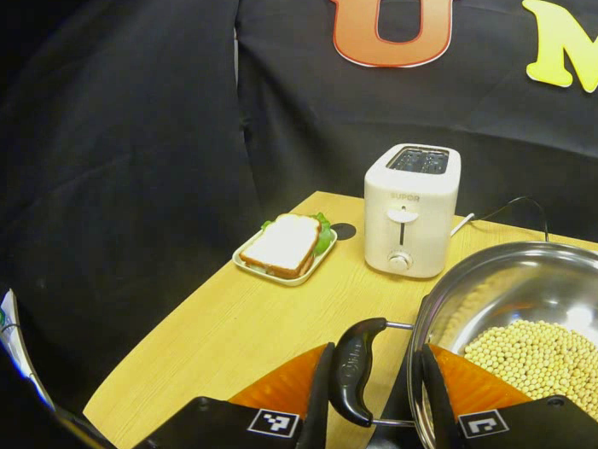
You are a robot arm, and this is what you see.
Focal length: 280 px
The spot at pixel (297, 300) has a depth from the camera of 330mm.
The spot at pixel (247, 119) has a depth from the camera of 652mm.
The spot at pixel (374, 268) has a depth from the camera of 366mm.
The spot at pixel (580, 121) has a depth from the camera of 306mm.
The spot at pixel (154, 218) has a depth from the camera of 591mm.
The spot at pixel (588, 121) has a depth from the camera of 294mm.
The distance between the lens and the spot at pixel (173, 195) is 607mm.
